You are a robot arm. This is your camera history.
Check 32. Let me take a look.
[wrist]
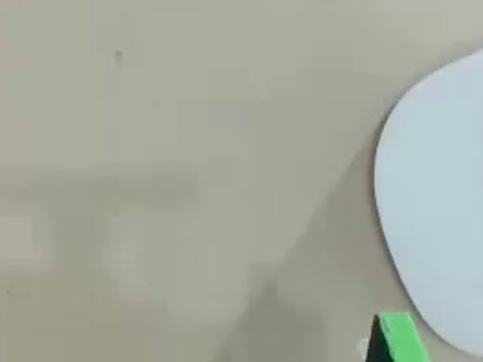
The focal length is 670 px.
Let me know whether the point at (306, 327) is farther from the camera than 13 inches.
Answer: no
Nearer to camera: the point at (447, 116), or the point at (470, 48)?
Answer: the point at (447, 116)
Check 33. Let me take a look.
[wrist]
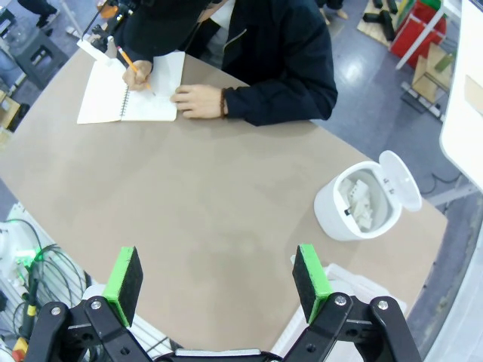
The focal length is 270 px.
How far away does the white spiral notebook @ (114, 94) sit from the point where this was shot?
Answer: about 25.5 inches
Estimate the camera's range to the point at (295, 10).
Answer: about 19.6 inches
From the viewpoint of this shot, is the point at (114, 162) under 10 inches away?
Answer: no
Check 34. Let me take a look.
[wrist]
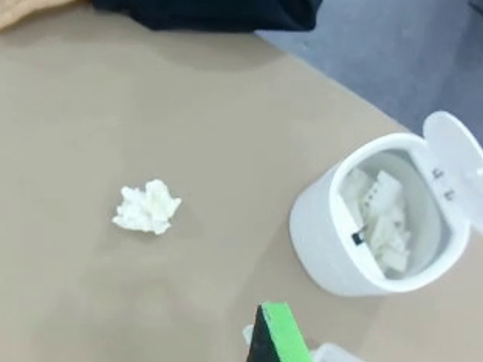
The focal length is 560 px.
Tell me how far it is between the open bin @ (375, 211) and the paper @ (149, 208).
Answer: about 9.1 inches
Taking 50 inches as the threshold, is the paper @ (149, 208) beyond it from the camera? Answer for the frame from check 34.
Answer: no
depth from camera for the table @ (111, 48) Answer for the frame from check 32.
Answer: about 9.8 inches
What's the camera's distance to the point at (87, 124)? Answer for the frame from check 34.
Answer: about 23.3 inches
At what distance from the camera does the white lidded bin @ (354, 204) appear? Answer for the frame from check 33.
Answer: about 21.0 inches
